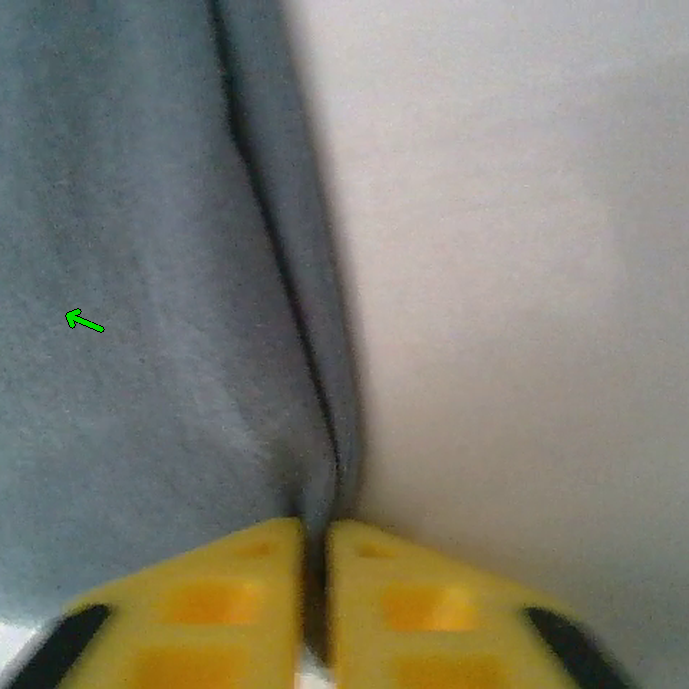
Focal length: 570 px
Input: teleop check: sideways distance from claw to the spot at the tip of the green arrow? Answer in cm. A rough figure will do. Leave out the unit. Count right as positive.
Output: -5
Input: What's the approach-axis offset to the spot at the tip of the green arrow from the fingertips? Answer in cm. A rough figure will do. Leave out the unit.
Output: 3
